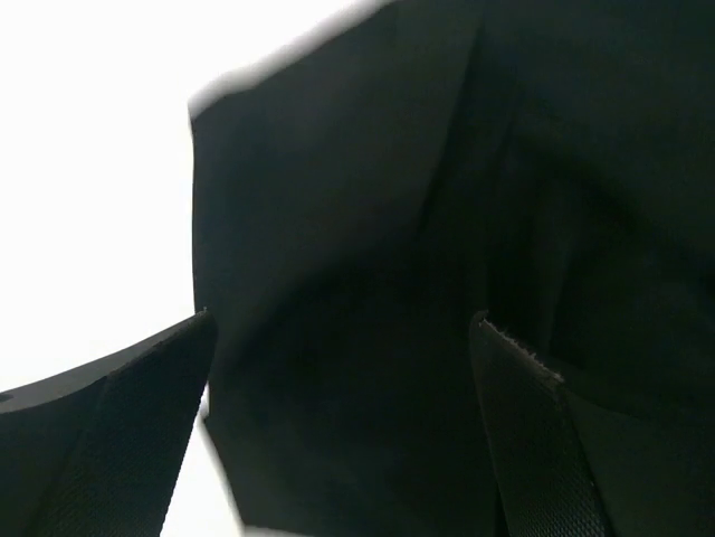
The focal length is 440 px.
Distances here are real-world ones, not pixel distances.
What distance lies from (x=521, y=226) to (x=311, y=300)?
0.106 metres

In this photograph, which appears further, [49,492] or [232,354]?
[232,354]

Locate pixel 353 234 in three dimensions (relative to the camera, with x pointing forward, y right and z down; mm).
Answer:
(214, -2, -19)

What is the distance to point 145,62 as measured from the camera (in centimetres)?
23.9

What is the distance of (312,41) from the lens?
232 mm

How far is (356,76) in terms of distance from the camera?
0.220 meters

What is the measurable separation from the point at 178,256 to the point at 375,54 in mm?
148

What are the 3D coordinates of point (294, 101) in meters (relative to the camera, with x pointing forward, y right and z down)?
(0.228, -0.033, -0.089)

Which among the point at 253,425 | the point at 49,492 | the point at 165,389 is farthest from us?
the point at 253,425

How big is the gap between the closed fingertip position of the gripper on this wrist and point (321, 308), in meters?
0.070

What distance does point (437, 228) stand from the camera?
211 mm

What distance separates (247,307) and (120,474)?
0.438 ft

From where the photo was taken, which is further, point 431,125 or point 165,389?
point 431,125

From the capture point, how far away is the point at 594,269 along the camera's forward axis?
0.195 metres

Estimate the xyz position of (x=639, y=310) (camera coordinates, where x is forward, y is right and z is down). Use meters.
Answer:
(0.191, 0.124, 0.017)

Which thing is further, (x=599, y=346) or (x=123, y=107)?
(x=123, y=107)

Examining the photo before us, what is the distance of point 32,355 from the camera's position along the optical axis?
0.795ft

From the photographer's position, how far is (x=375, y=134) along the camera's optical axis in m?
0.215

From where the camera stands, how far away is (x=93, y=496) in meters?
0.084

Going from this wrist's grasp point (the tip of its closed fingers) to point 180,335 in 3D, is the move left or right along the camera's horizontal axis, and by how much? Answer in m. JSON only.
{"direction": "left", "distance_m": 0.045}

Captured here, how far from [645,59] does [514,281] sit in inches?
4.54

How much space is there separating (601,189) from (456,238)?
0.218 feet

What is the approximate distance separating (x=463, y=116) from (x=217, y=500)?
0.772 feet

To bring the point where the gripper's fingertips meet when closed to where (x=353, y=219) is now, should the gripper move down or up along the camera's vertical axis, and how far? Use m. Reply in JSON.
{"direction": "up", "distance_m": 0.042}

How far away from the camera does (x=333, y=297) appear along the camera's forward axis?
0.715ft

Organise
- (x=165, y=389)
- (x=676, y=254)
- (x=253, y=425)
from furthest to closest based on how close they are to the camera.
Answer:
(x=253, y=425) > (x=676, y=254) > (x=165, y=389)

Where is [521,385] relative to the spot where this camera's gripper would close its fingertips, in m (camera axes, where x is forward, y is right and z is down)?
(-0.045, 0.045, 0.010)
